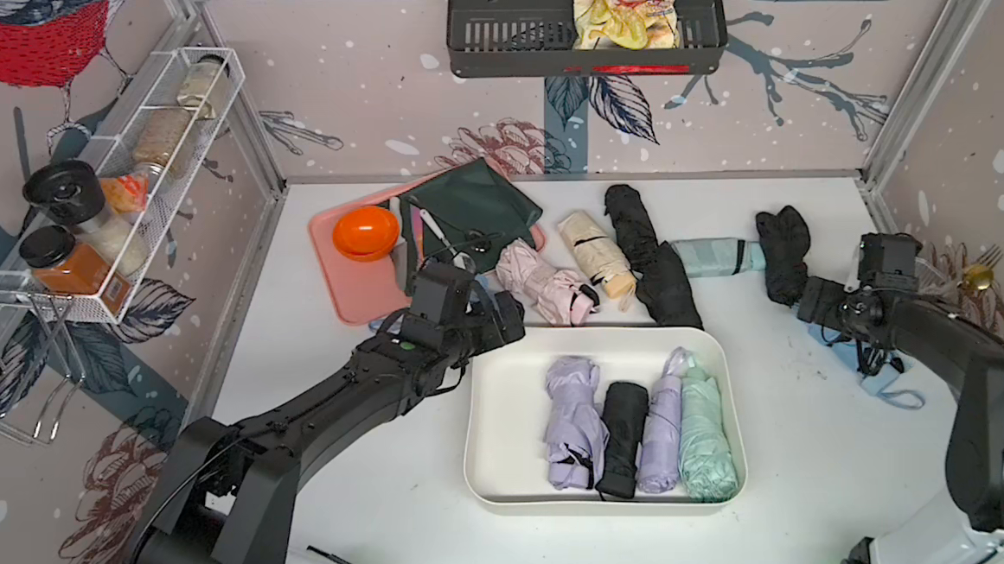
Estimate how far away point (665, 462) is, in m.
0.817
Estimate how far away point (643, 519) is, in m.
0.838
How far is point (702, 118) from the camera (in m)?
1.205
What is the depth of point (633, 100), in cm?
117.6
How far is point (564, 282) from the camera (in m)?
1.005
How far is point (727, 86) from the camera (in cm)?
115.3
